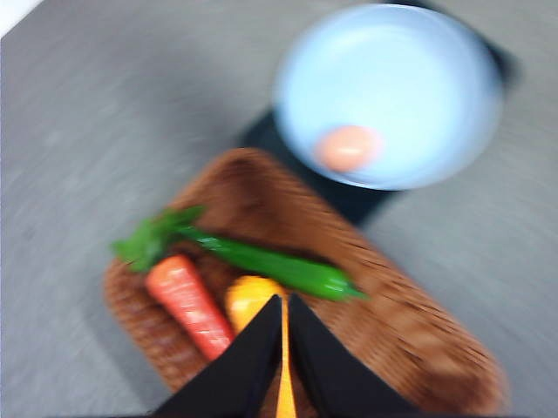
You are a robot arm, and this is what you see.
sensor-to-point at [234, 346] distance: 9.2 cm
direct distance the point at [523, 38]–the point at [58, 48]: 58.6 cm
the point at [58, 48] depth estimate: 55.3 cm
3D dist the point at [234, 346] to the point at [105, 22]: 59.2 cm
